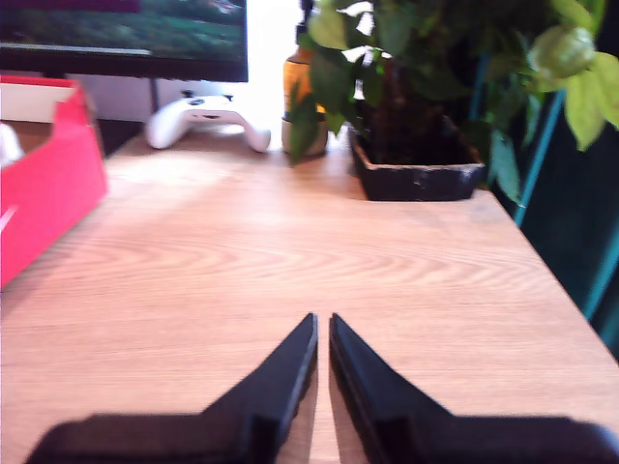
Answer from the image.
Q: closest to cam between the spot at (161, 43) and the spot at (308, 401)?
A: The spot at (308, 401)
Q: closest to cam between the spot at (127, 20) and the spot at (353, 311)?
A: The spot at (353, 311)
Q: closest to cam between the spot at (50, 145) and the spot at (507, 355)?
A: The spot at (507, 355)
Q: At what distance from the camera does the spot at (546, 313) appear?
A: About 32.7 centimeters
Q: Can you estimate how far the spot at (546, 313) is from the spot at (507, 355)?
A: About 6.0 centimeters
Q: Please estimate how far the spot at (353, 311) lies from the spot at (50, 145).
A: About 27.5 centimeters
Q: Straight-line distance, the spot at (127, 20) to the spot at (308, 401)?
A: About 42.7 centimeters
